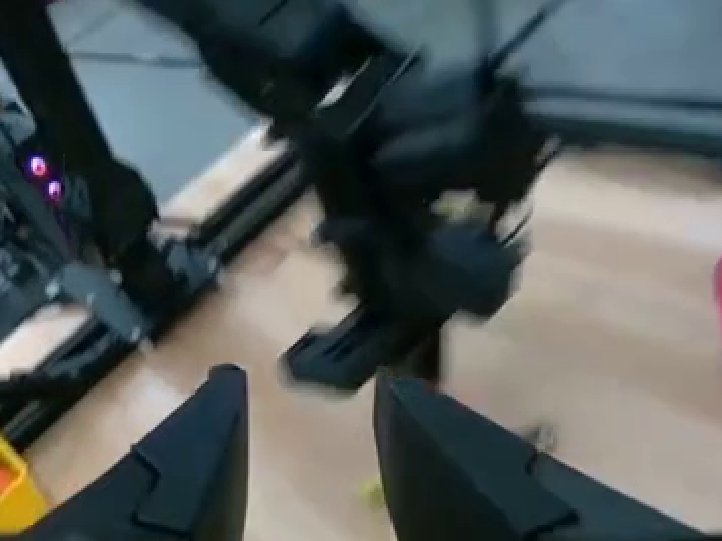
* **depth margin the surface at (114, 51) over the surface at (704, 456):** 3726 millimetres
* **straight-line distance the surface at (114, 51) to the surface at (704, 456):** 4423 millimetres
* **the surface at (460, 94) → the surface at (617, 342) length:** 259 millimetres
